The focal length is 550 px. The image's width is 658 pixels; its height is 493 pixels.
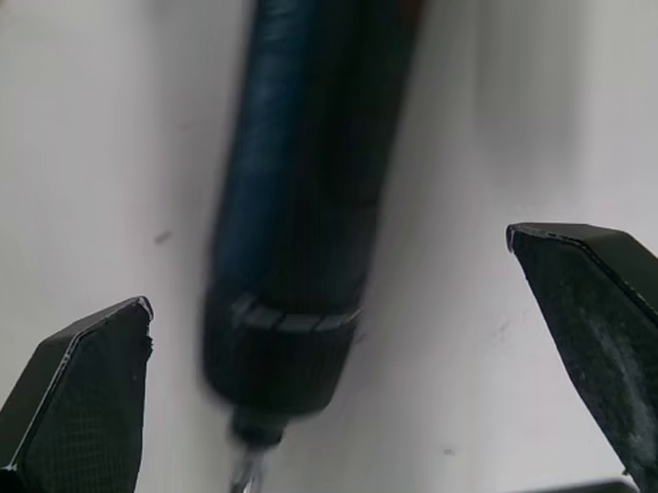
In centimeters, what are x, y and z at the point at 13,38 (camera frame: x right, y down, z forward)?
(-9.6, -6.4, 15.9)

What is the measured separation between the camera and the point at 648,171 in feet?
0.414

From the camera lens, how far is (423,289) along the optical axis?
0.140 meters

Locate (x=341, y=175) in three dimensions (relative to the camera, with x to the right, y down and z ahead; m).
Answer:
(0.002, -0.014, 0.107)

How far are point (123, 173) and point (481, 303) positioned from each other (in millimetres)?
106

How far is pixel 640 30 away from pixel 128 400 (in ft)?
0.417

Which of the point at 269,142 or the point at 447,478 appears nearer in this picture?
the point at 269,142

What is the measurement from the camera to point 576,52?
0.124 metres

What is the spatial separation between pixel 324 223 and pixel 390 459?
0.263ft

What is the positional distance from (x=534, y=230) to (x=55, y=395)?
0.272ft

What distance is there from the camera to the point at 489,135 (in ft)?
0.430

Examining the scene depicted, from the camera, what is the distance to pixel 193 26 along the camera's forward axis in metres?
0.143

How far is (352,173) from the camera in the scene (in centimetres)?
10.8

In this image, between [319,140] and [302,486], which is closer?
[319,140]

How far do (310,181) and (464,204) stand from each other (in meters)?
0.047

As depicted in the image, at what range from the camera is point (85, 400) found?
2.98 inches

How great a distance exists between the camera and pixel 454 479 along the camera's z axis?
0.495ft

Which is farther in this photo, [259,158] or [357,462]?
[357,462]

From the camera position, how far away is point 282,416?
0.121 metres

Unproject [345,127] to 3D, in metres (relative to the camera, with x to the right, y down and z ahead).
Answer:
(0.003, -0.022, 0.104)
